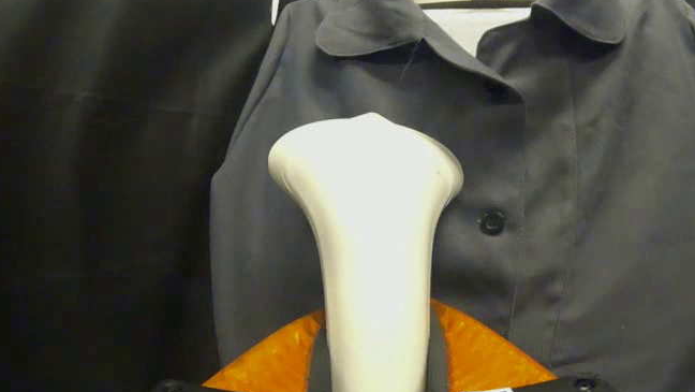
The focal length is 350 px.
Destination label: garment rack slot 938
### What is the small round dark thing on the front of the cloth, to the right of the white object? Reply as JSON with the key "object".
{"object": "button"}

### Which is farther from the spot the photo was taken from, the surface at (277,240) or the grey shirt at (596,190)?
the surface at (277,240)

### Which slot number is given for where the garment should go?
Slot 938

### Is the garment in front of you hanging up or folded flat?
It is hanging up.

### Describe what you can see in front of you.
A dark grey collared garment hangs against a black background. In front of it is a smooth white object with a wide, rounded top that narrows downward, with an orange piece on either side of it at the bottom of the view.

